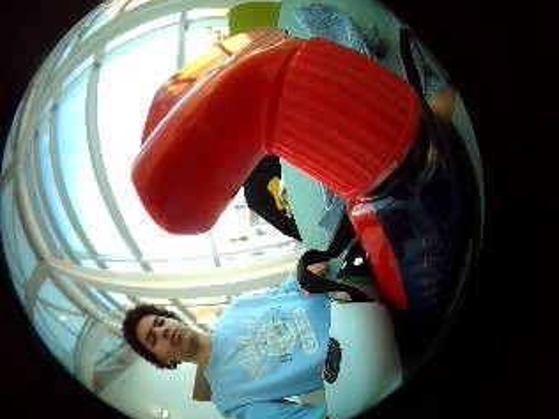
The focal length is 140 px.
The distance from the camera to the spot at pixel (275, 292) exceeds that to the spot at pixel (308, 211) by 10.9 cm.
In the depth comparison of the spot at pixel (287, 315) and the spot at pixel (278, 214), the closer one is the spot at pixel (287, 315).
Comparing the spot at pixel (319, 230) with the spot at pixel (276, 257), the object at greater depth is the spot at pixel (276, 257).
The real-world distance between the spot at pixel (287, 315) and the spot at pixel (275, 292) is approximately 13.3 cm.
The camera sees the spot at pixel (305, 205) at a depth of 40.8 cm.
